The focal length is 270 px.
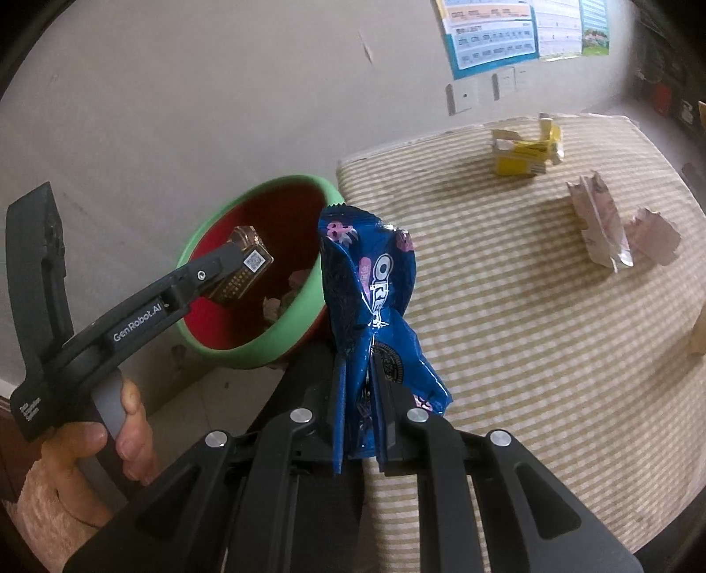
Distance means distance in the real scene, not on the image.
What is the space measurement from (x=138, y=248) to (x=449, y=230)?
58.0 centimetres

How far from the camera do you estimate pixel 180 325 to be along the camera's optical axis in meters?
0.270

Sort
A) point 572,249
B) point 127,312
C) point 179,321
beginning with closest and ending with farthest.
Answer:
point 127,312
point 572,249
point 179,321

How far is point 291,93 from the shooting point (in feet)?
1.201

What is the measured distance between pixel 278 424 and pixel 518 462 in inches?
2.74

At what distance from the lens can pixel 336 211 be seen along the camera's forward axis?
0.419 feet

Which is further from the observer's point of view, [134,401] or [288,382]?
[288,382]

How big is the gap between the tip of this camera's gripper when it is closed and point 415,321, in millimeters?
99

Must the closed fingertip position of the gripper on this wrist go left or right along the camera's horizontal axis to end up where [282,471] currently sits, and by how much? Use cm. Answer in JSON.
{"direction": "left", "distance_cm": 1.8}

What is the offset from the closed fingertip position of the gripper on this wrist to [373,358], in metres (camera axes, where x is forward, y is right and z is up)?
(-0.018, 0.007, 0.011)

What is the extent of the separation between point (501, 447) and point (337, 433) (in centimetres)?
4.7

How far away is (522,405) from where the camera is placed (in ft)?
0.520

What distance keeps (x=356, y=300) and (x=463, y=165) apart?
24.3 cm

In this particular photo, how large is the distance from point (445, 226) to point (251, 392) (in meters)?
0.767

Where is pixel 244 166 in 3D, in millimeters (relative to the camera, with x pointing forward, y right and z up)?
(439, -207, 247)

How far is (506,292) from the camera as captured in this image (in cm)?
19.6

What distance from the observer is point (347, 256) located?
0.384ft

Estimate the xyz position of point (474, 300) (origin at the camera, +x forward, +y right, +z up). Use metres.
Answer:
(0.203, 0.097, -0.003)

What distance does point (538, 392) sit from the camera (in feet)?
0.516

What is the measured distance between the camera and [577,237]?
0.186 metres

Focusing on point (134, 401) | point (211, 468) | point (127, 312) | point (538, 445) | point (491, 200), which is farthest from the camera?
point (491, 200)

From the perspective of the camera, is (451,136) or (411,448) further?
(451,136)

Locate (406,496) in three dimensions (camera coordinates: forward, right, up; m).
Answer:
(0.159, 0.039, -0.148)

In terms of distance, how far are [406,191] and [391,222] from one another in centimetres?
4.4

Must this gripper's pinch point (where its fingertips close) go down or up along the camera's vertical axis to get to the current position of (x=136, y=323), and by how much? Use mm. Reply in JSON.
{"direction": "up", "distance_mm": 26}

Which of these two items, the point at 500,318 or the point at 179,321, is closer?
the point at 500,318

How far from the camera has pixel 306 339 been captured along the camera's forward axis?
0.241 meters
